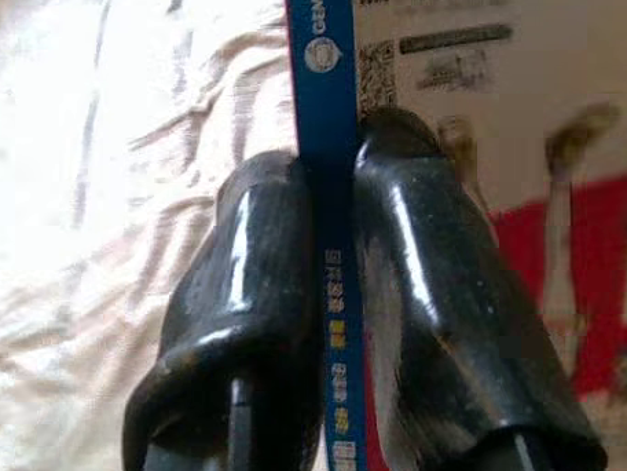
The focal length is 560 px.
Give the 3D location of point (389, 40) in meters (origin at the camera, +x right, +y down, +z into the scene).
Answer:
(0.013, -0.032, 0.091)

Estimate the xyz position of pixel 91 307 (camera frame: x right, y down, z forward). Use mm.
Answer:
(-188, 61, 462)

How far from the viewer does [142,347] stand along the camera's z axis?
410mm

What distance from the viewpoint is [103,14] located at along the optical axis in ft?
2.625

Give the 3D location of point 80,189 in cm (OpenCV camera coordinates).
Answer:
(-24.5, -4.8, 57.4)

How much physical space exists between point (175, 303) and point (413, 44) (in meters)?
0.058

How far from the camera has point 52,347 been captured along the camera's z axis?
45.6cm

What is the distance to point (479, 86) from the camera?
9.9 centimetres

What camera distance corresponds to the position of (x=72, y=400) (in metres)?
0.413

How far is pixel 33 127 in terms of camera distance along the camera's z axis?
0.708 m

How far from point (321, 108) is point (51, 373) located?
0.437 m

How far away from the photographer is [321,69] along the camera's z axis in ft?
0.257

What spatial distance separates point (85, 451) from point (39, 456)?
4.6 cm

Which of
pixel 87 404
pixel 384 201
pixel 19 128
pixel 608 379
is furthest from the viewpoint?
pixel 19 128

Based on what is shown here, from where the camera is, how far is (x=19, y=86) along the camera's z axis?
31.51 inches

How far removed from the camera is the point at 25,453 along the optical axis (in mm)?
404

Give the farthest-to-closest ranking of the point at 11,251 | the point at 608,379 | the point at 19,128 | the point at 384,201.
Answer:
the point at 19,128 → the point at 11,251 → the point at 608,379 → the point at 384,201

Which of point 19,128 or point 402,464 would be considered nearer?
point 402,464

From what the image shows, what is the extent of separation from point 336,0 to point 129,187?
0.496m

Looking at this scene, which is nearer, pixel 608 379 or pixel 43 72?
pixel 608 379

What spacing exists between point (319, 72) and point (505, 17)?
0.039m

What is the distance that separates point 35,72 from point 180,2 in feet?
0.864

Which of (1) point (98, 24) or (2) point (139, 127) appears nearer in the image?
(2) point (139, 127)
